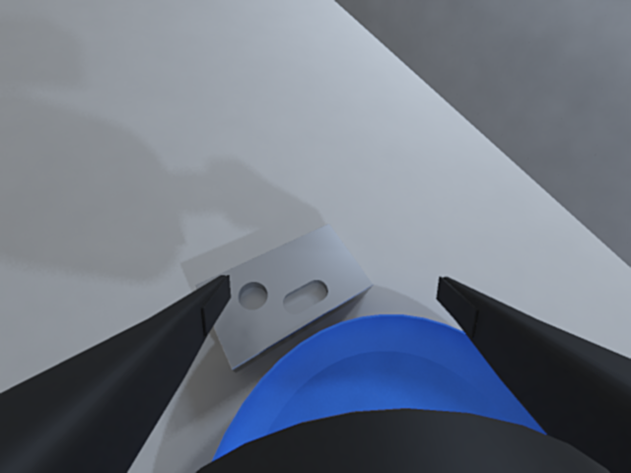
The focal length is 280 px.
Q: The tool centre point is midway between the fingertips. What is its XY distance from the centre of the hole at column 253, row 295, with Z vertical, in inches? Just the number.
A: 1.6
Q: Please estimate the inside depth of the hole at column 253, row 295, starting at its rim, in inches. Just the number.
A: 0.4
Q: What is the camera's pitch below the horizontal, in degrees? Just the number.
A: 59
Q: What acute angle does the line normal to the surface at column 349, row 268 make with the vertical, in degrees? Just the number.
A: 0
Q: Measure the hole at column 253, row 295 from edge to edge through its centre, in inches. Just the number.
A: 0.7
